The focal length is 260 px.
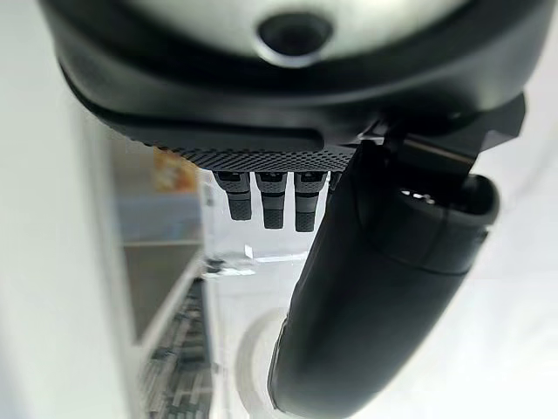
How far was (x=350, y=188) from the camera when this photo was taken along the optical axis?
7.2 cm

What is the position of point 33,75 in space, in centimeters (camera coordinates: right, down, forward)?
(-12.6, -7.1, 12.7)

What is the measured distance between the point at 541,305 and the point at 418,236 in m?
0.853

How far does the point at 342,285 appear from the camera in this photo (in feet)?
0.256

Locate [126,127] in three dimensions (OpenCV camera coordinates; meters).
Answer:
(-0.041, -0.023, 0.066)

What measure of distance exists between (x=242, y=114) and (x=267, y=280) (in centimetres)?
59.3

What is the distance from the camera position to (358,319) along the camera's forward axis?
8.0cm

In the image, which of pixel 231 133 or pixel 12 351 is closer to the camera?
pixel 231 133

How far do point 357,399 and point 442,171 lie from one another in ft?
0.265

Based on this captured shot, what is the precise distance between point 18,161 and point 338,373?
17.0 centimetres

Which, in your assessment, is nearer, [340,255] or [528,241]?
[340,255]

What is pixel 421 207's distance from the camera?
0.202ft

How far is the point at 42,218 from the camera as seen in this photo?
13.8cm

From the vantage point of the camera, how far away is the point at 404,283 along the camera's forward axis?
72mm

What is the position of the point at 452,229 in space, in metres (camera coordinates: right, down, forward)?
(0.037, 0.002, 0.061)

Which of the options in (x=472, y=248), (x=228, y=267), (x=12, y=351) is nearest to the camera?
(x=472, y=248)

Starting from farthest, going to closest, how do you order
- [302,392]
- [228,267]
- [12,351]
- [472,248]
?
1. [228,267]
2. [12,351]
3. [302,392]
4. [472,248]

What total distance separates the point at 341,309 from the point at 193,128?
0.215 feet

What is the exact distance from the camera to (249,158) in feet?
0.304

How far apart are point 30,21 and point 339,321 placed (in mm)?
191

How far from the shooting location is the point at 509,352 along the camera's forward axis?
0.667 m

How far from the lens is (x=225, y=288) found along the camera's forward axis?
0.623 m

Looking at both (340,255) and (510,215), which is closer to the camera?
(340,255)
